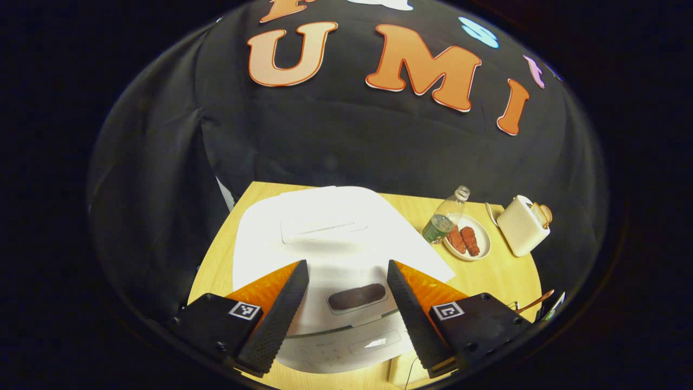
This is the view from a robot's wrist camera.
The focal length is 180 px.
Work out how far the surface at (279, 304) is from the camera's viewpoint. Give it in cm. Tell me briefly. 8.1 centimeters from the camera.
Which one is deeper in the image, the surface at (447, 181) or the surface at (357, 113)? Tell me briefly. Probably the surface at (447, 181).
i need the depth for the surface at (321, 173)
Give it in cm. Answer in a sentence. The depth is 66.5 centimeters.
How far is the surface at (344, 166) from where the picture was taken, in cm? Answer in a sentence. That's 63.4 centimeters.
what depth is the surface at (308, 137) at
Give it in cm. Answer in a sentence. That's 56.2 centimeters.
